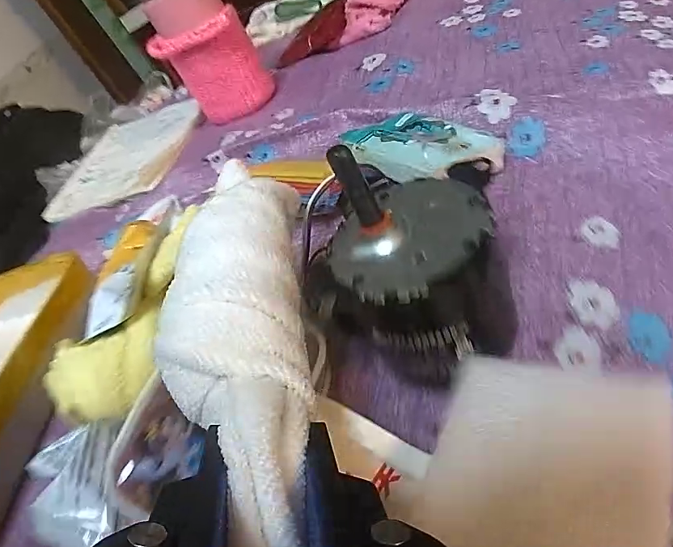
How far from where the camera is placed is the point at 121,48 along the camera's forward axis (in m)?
1.66

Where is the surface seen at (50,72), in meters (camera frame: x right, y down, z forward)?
(-1.098, -0.830, 1.633)

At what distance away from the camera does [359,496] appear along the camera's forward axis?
0.09 metres

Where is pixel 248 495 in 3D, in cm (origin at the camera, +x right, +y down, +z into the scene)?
(-1.7, 4.5, 9.4)

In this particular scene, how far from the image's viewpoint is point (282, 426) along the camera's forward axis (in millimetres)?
108

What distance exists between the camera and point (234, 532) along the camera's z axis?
90mm

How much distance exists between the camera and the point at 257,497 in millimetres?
93

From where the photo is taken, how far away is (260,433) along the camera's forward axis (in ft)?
0.34

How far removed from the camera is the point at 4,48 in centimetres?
145.7

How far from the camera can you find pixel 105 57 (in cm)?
160.1

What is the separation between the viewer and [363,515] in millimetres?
85
